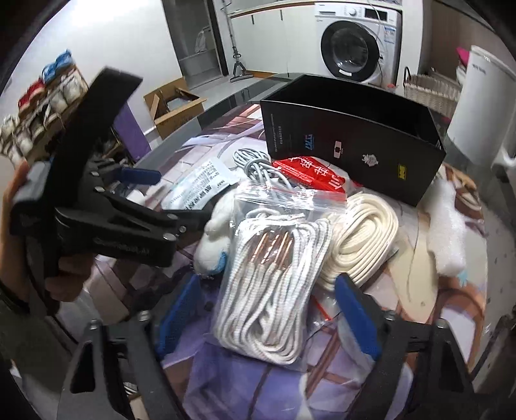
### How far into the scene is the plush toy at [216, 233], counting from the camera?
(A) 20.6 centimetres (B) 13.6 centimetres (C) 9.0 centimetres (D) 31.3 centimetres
(B)

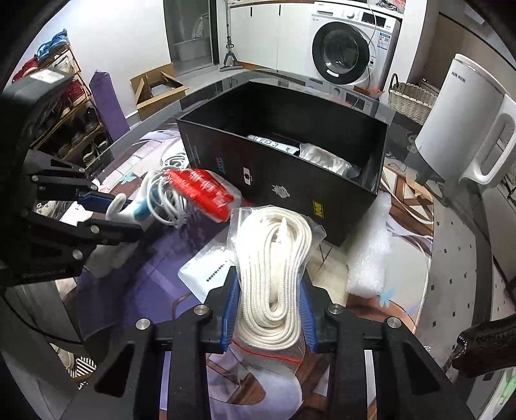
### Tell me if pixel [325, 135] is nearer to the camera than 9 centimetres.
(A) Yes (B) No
(B)

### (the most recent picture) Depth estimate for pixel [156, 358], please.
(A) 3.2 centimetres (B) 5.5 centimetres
(B)

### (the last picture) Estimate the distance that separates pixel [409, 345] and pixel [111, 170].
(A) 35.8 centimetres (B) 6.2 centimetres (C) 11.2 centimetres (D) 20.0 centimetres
(A)

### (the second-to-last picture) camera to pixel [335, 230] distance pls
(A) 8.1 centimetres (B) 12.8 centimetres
(B)

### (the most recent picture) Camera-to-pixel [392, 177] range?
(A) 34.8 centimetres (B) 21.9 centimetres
(B)

